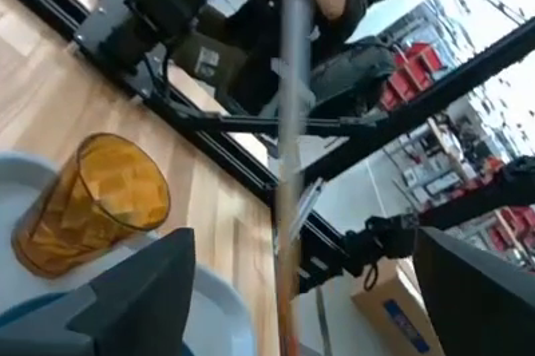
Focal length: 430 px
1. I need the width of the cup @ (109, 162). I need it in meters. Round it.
0.07 m
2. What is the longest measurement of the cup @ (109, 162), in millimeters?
136 mm
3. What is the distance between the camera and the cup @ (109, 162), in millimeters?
371 mm
